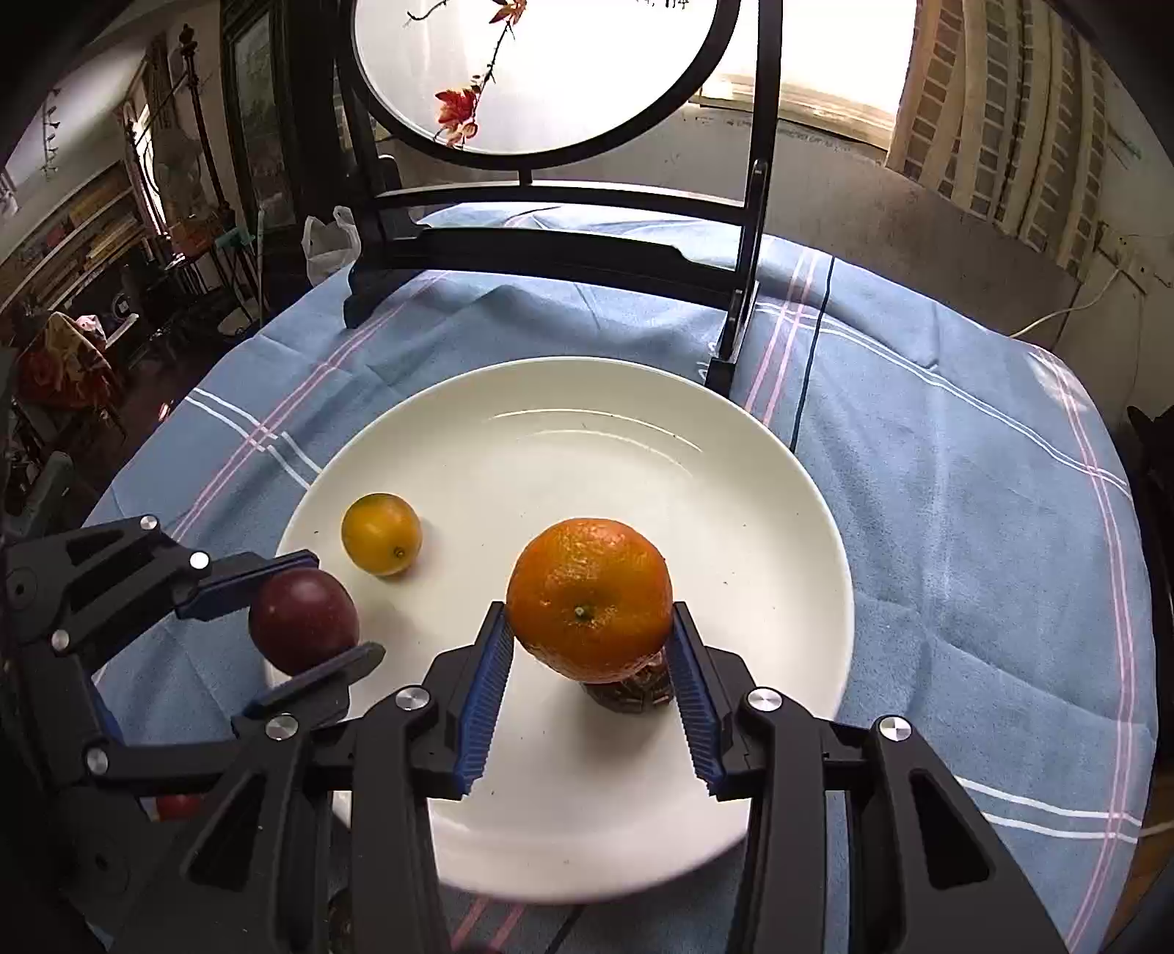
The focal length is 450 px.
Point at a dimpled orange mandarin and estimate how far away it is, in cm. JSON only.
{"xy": [589, 599], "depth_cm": 10.1}
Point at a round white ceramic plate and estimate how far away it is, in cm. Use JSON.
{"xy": [771, 470], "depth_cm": 20.3}
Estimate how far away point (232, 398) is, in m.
0.30
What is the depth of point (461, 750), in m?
0.07
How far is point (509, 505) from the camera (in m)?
0.22
